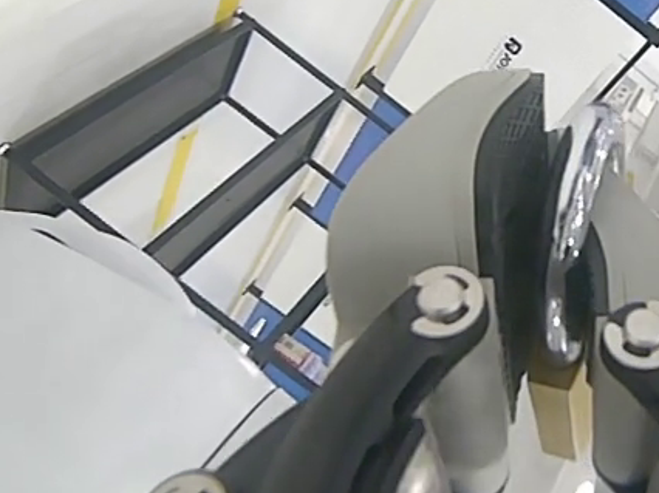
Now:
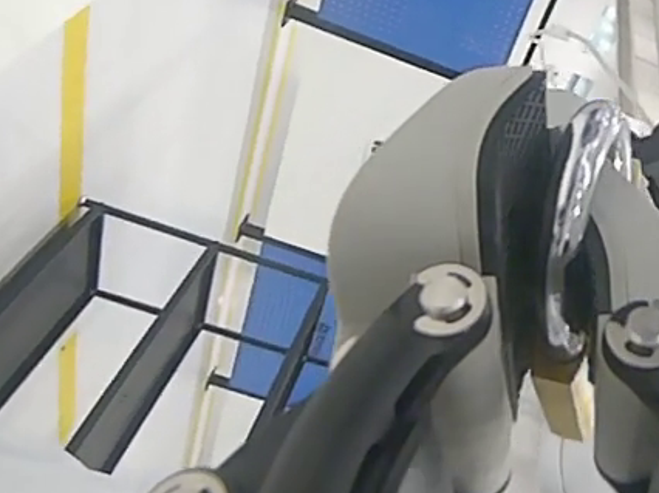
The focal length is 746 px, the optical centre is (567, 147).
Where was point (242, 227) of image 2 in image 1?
[364, 77]
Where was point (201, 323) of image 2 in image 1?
[307, 157]
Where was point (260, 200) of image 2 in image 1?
[389, 56]
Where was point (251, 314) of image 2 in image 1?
[346, 160]
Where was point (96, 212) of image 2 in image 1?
[247, 26]
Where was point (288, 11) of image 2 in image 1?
out of view
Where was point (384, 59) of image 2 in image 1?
out of view
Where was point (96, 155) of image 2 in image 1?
out of view
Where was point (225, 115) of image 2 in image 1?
out of view
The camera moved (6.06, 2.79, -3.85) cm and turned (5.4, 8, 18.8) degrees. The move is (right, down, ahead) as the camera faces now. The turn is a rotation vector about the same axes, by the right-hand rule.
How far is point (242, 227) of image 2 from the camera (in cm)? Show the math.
Same point in image 1: (364, 77)
Lens distortion: small
Corrected for the turn = (364, 77) rotated by (-5.4, -8, -18.8) degrees = (248, 235)
Parallax in y = 235 - 227 = 8 px, too small to triangulate
Depth by eye ~ 426.2 cm
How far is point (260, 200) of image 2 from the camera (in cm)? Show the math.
Same point in image 1: (389, 56)
Lens distortion: small
Corrected for the turn = (389, 56) rotated by (-5.4, -8, -18.8) degrees = (267, 205)
Parallax in x = 267 - 260 = 7 px, too small to triangulate
Depth by eye ~ 424.4 cm
